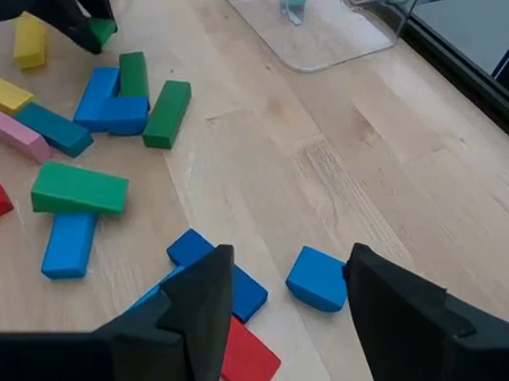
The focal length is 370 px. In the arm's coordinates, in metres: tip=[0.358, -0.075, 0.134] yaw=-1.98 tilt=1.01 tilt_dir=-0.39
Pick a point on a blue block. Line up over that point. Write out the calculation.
Blue block: pixel (316, 279)
Where the gripper would land: (285, 368)
Error right in the picture ≈ 0.021 m
Error up in the picture ≈ 0.048 m
Picture right, in the arm's axes = (cos(yaw), sin(yaw)) = (cos(-1.98), sin(-1.98)) = (-0.398, -0.917)
Picture up, in the arm's axes = (-sin(yaw), cos(yaw)) = (0.917, -0.398)
Move = error right × picture right + error up × picture up = 0.021 × (-0.398, -0.917) + 0.048 × (0.917, -0.398) = (0.036, -0.038) m
New position = tip + move = (0.358, -0.075) + (0.036, -0.038) = (0.394, -0.113) m
Distance to move = √(0.036² + (-0.038)²) = 0.052 m
Lined up already (within 0.02 m)? 0.052 ≥ 0.02, so no
